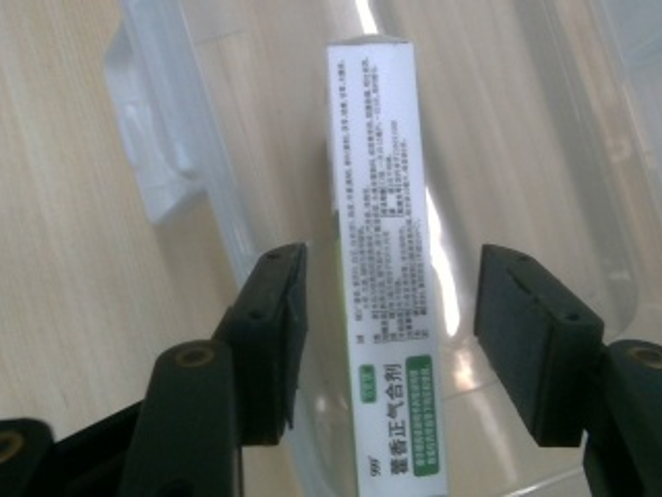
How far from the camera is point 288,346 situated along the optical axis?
8.3cm

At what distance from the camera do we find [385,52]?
13.4 cm

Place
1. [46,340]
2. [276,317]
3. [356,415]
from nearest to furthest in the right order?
[276,317] → [356,415] → [46,340]

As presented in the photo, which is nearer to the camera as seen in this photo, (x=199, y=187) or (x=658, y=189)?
(x=199, y=187)

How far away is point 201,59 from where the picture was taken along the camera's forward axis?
23.2 centimetres

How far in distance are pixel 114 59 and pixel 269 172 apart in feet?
0.276

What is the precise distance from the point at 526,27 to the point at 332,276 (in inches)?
6.62

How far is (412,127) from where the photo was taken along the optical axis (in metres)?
0.135

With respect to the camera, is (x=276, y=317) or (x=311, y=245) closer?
(x=276, y=317)

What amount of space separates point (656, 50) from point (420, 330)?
22.6 centimetres

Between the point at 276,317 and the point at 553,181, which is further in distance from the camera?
the point at 553,181

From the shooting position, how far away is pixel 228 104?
0.759 ft

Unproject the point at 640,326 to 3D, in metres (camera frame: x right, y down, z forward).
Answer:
(0.166, 0.042, 0.233)

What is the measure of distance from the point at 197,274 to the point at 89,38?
0.131 m

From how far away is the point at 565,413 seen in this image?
0.074m

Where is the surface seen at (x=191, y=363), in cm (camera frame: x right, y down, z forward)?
(-2.0, 1.7, 6.7)

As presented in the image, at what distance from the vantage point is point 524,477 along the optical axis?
230 millimetres

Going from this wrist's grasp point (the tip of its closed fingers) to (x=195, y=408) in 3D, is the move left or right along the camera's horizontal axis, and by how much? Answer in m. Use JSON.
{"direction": "left", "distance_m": 0.031}

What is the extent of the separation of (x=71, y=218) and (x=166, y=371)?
197 mm

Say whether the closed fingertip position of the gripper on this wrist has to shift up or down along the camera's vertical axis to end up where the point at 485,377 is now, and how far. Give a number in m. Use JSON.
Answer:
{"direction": "down", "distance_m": 0.061}

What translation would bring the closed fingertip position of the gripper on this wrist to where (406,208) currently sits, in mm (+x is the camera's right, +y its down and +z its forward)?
(9, -19, 22)

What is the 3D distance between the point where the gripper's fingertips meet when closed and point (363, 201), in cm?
3.0

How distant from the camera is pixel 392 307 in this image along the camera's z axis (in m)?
0.133

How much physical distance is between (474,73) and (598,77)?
0.069 m

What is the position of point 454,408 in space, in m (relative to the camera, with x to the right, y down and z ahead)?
(0.064, 0.084, 0.231)

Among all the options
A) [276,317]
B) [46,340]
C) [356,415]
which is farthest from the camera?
[46,340]

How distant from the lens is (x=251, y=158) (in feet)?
0.758
